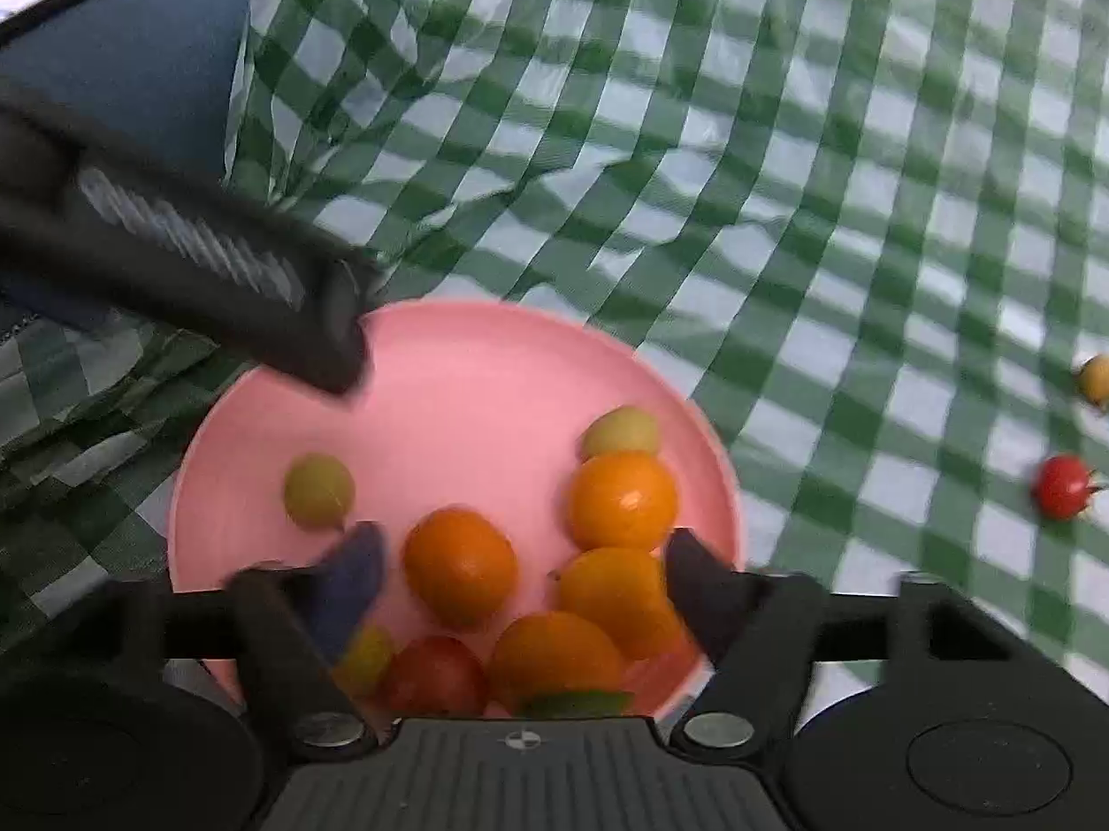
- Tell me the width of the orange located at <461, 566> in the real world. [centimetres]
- 3.8 centimetres.
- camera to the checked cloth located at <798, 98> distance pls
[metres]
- 0.401 metres.
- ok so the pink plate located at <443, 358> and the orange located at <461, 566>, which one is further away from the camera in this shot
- The pink plate.
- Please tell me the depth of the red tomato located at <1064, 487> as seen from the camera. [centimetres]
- 23.1 centimetres.
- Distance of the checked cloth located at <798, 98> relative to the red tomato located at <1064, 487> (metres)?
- 0.306 metres.
